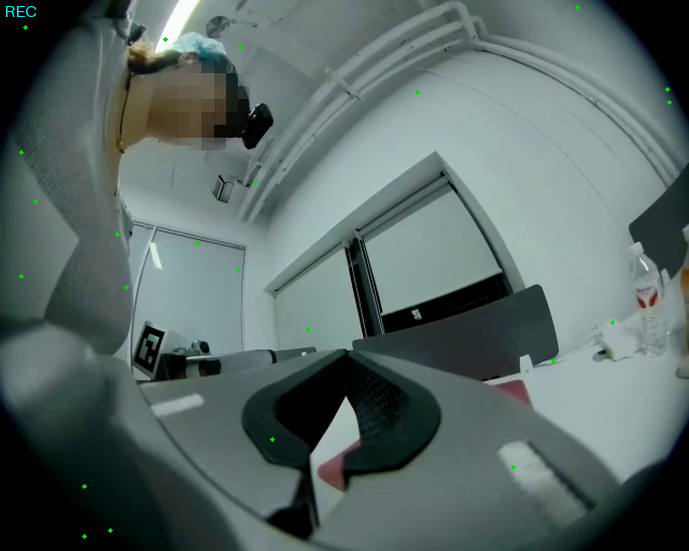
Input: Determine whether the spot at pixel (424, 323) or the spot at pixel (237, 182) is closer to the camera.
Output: The spot at pixel (424, 323).
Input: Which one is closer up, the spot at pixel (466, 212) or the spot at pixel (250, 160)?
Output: The spot at pixel (466, 212).
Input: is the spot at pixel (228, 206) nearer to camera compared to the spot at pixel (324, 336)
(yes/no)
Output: No.
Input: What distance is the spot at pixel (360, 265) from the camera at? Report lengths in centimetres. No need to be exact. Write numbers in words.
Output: One hundred seventeen centimetres.
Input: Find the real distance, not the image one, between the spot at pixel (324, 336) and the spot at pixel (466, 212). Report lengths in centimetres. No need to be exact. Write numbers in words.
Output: One hundred twenty-five centimetres.
